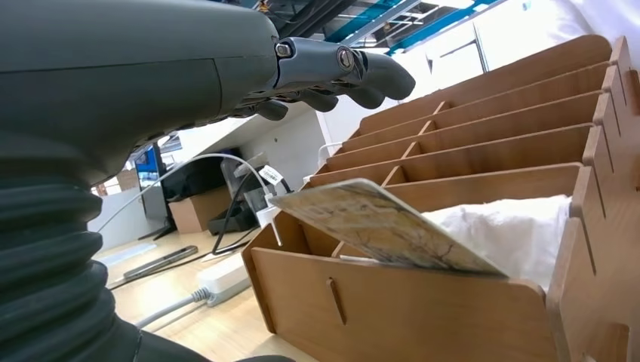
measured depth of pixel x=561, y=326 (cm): 7.9
